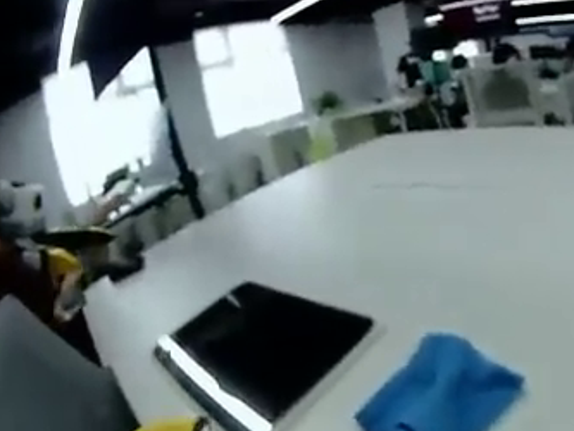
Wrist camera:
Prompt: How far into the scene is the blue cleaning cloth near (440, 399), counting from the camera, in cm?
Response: 17.6 centimetres

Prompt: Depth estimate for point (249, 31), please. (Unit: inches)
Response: 206.5 inches

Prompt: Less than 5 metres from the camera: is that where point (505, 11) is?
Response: yes

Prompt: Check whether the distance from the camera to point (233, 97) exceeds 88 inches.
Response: yes

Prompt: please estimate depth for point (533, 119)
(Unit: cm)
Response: 180.0 centimetres

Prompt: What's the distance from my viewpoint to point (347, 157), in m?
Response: 1.178 metres

